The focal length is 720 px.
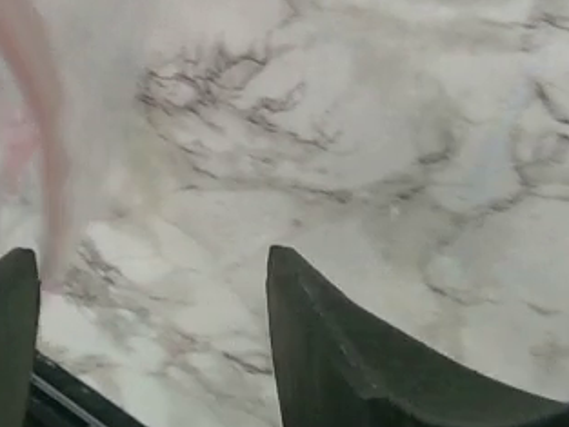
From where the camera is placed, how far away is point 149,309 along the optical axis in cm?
41.3

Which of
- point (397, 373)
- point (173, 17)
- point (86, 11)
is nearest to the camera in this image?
point (397, 373)

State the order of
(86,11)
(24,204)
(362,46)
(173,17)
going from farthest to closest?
(24,204) > (86,11) > (173,17) > (362,46)

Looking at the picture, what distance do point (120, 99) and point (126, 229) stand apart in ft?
0.26

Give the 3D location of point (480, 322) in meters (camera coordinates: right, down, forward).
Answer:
(0.084, 0.047, 0.328)

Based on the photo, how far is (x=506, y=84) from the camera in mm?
315

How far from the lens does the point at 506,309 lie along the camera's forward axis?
1.058 ft

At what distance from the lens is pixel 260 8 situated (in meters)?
0.36

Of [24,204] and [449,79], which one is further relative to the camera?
[24,204]

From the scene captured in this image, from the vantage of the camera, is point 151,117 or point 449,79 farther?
point 151,117

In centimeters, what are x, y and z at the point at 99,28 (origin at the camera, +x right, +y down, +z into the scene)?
(-11.2, -11.2, 41.6)

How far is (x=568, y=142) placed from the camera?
0.31m

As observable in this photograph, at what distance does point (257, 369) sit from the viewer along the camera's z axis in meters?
0.38

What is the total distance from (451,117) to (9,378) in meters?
0.25

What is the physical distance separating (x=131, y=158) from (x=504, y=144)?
0.20 meters

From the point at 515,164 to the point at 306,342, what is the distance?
0.754ft

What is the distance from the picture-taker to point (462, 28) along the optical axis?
0.32 metres

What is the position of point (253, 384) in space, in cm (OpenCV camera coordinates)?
(-1.7, 9.0, 38.4)

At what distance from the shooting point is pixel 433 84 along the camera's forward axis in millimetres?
329

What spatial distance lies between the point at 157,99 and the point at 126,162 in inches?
1.70

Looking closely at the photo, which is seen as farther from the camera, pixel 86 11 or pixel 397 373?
pixel 86 11

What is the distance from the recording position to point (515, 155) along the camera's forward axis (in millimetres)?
316

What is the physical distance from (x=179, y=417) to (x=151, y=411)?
0.02 metres
